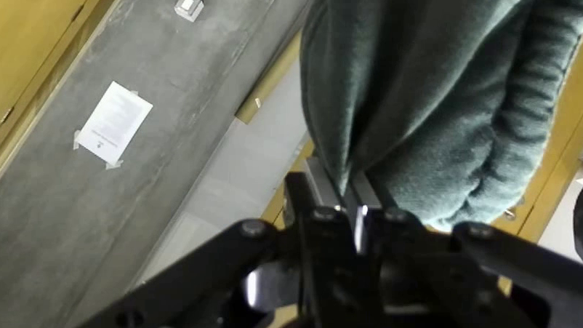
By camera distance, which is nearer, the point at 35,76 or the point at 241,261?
the point at 241,261

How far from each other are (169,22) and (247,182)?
0.85 meters

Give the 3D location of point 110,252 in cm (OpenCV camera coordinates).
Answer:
(-71.5, 35.1, 192.7)

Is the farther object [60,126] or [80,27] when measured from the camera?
[80,27]

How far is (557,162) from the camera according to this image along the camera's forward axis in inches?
93.56

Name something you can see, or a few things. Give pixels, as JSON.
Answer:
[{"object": "dark green jacket", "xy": [423, 30]}]

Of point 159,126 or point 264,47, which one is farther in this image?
point 264,47

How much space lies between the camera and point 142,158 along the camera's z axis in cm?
195.4

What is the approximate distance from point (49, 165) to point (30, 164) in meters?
0.08

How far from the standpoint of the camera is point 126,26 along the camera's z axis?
6.677ft

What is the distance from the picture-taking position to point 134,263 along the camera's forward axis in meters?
2.27

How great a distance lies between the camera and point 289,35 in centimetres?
251.4

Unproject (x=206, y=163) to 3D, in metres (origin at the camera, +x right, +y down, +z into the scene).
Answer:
(-0.426, -0.004, 2.439)

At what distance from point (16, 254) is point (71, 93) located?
0.69 meters

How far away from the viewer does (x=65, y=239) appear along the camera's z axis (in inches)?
75.20

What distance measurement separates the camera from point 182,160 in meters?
2.11

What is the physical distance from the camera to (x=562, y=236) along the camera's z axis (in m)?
2.37

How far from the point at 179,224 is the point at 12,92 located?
1.16 m
